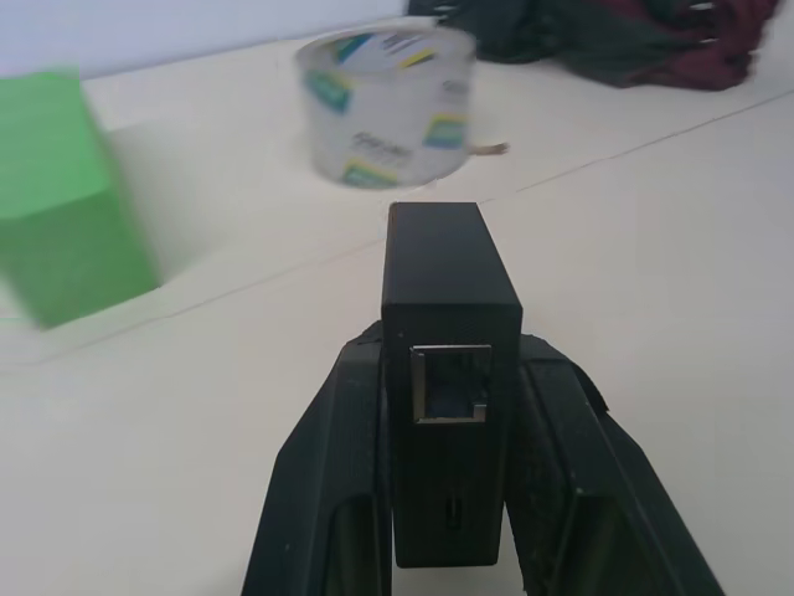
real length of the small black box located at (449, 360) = 6.8 cm
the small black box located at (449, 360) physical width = 1.9 cm
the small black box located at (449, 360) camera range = 7.0 cm
